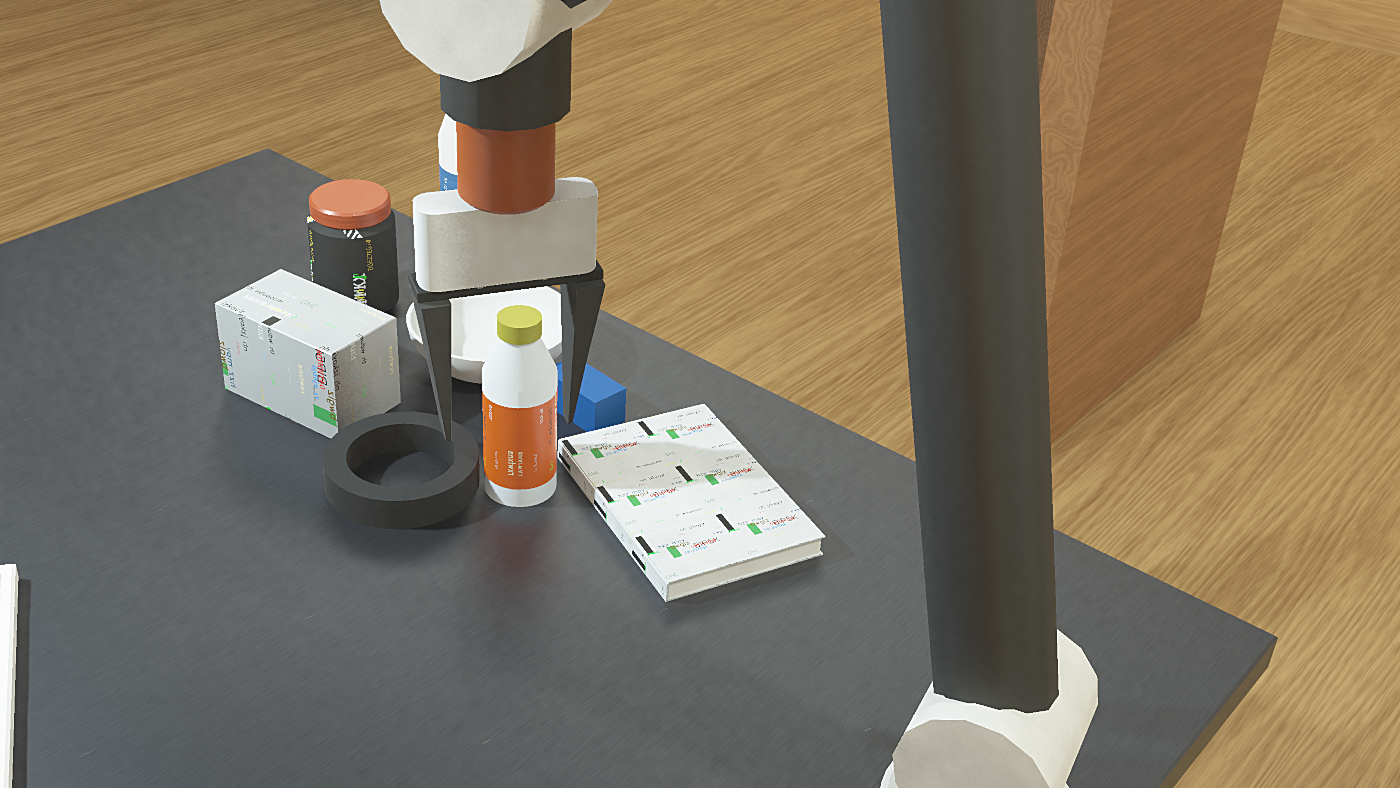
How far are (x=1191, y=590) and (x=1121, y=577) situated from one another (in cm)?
118.4

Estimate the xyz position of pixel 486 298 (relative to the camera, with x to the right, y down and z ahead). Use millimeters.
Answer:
(-174, -78, 1309)

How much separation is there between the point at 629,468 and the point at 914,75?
537 mm

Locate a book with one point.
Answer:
(688, 501)

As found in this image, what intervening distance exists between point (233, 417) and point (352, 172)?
2.016 metres

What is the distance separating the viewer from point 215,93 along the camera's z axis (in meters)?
3.407

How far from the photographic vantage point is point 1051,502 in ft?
2.499

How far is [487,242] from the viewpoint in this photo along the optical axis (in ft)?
2.670

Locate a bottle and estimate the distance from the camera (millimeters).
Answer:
(519, 411), 1078 millimeters

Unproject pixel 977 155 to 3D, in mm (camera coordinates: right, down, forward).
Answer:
(114, -98, 660)

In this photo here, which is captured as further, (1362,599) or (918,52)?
(1362,599)

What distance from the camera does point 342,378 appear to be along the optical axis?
115.1 cm

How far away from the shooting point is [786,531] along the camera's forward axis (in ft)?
3.576

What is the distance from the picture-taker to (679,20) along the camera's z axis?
3928 mm

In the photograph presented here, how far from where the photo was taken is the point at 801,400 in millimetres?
2545

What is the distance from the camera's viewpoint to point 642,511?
1.099 meters

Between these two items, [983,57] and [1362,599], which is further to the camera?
[1362,599]

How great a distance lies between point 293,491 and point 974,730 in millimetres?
544

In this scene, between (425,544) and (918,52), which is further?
(425,544)
